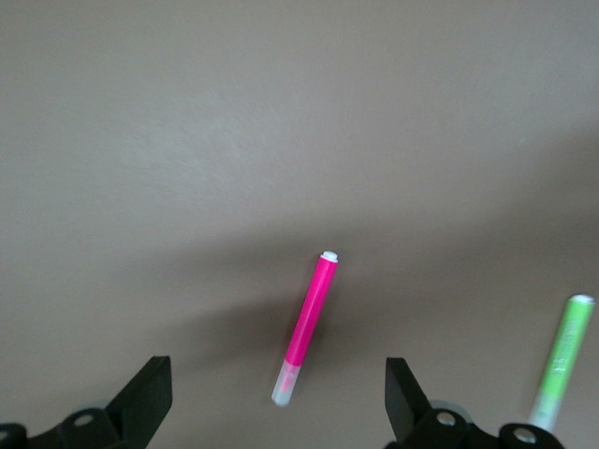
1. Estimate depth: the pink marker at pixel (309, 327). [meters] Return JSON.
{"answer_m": 0.286}
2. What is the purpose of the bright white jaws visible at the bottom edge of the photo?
The jaws at the bottom edge are black, not bright white.
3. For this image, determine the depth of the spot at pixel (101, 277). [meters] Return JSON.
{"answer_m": 0.274}
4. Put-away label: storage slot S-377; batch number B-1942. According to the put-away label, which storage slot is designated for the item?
Storage slot S-377
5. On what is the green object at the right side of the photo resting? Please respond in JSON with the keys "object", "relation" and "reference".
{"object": "green marker", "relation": "on", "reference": "plain greyish surface"}
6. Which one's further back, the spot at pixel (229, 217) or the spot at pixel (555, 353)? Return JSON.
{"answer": "spot at pixel (555, 353)"}
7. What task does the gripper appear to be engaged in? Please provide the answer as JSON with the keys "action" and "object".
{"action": "reaching to pick up", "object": "pink marker"}
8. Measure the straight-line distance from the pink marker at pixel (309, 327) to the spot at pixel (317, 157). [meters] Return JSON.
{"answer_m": 0.135}
